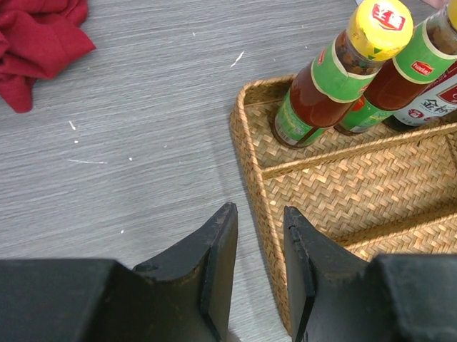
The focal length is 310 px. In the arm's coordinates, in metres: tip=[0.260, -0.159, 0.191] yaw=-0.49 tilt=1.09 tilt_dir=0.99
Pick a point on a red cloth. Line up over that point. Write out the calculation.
Red cloth: at (23, 37)
Where the gripper would land: (232, 224)
Error right in the image ≈ -0.193 m
Error up in the image ≈ 0.161 m
Image right, in the arm's axes = (cos(yaw), sin(yaw)) = (cos(-0.49), sin(-0.49)) = (0.882, -0.471)
Image up, in the arm's axes = (-sin(yaw), cos(yaw)) = (0.471, 0.882)
Move = error right × image right + error up × image up = -0.193 × (0.882, -0.471) + 0.161 × (0.471, 0.882) = (-0.094, 0.233) m
Target = tip + move = (0.260, -0.159) + (-0.094, 0.233) = (0.166, 0.074) m
Distance to move = √((-0.094)² + 0.233²) = 0.251 m
Lined up before the move (within 0.02 m)? 0.251 ≥ 0.02, so no
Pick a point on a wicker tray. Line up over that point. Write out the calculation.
Wicker tray: at (408, 192)
Where the gripper would land: (232, 224)
Error right in the image ≈ 0.200 m
Error up in the image ≈ 0.037 m
Image right, in the arm's axes = (cos(yaw), sin(yaw)) = (cos(-0.49), sin(-0.49)) = (0.882, -0.471)
Image up, in the arm's axes = (-sin(yaw), cos(yaw)) = (0.471, 0.882)
Move = error right × image right + error up × image up = 0.200 × (0.882, -0.471) + 0.037 × (0.471, 0.882) = (0.194, -0.062) m
Target = tip + move = (0.260, -0.159) + (0.194, -0.062) = (0.454, -0.221) m
Distance to move = √(0.194² + (-0.062)²) = 0.204 m
Lined up before the move (within 0.02 m)? 0.204 ≥ 0.02, so no
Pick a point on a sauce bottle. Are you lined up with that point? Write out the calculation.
Sauce bottle: at (330, 83)
Where the gripper would land: (232, 224)
Error right in the image ≈ 0.052 m
Error up in the image ≈ 0.085 m
Image right, in the arm's axes = (cos(yaw), sin(yaw)) = (cos(-0.49), sin(-0.49)) = (0.882, -0.471)
Image up, in the arm's axes = (-sin(yaw), cos(yaw)) = (0.471, 0.882)
Move = error right × image right + error up × image up = 0.052 × (0.882, -0.471) + 0.085 × (0.471, 0.882) = (0.086, 0.050) m
Target = tip + move = (0.260, -0.159) + (0.086, 0.050) = (0.346, -0.109) m
Distance to move = √(0.086² + 0.050²) = 0.099 m
Lined up (within 0.02 m)? 0.099 ≥ 0.02, so no
